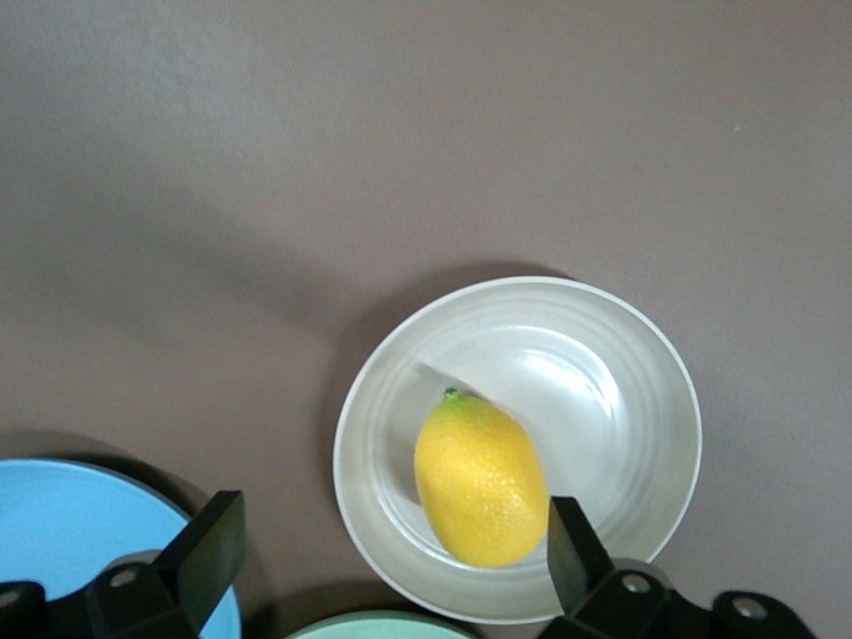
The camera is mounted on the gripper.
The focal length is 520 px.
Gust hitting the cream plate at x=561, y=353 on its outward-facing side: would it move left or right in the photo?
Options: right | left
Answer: left
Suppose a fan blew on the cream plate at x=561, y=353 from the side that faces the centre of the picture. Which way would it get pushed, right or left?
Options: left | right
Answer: right
